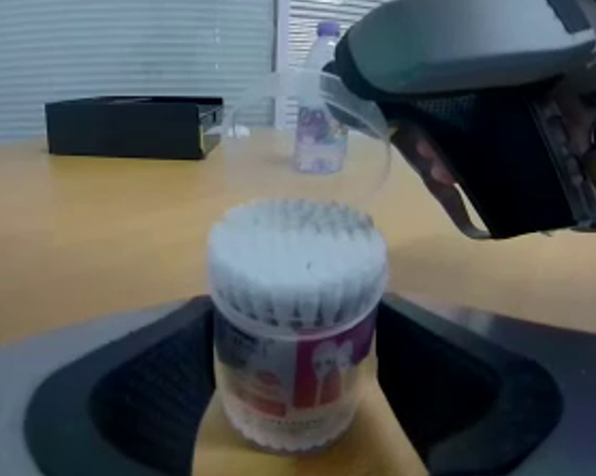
what's the real distance the point at (379,20) to the point at (52,112)
In millimeters, please. Just the number.
=> 529
As seen in the photo, which lies farther from the camera: the point at (52,112) or the point at (161,188)?
=> point at (52,112)
Say which is more distant from the camera: the point at (453,75) or the point at (118,150).
=> point at (118,150)
